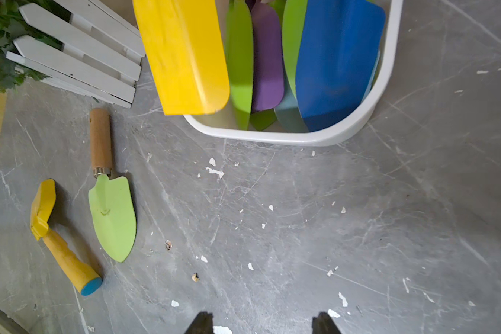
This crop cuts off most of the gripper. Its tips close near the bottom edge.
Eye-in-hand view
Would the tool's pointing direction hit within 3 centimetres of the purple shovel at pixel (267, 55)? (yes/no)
no
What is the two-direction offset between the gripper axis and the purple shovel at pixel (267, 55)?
right 0.6 centimetres / up 8.3 centimetres
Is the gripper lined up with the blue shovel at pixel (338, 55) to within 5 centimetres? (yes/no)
no
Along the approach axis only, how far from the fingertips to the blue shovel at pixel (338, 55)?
13.9 centimetres
